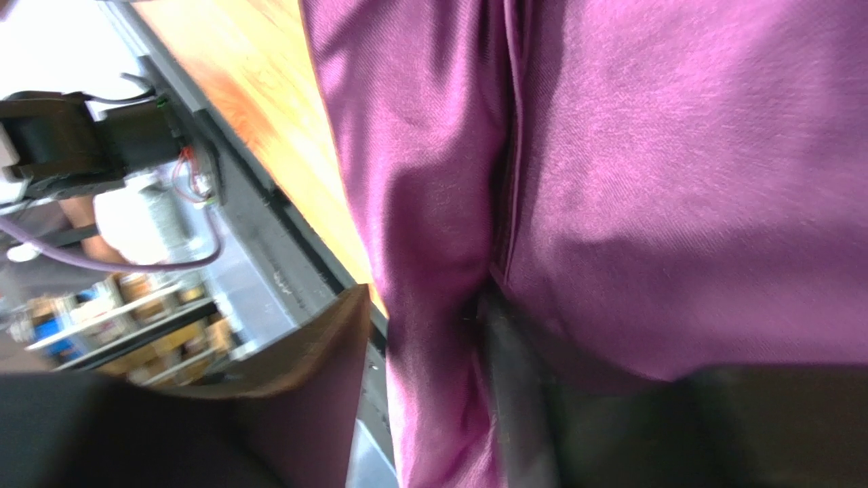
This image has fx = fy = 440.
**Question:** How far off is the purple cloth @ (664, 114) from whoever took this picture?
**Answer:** 8.8 centimetres

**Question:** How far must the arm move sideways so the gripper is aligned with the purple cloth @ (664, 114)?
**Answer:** right by 4.9 centimetres

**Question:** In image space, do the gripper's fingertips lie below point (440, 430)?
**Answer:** no

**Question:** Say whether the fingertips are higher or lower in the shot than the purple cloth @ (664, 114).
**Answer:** lower

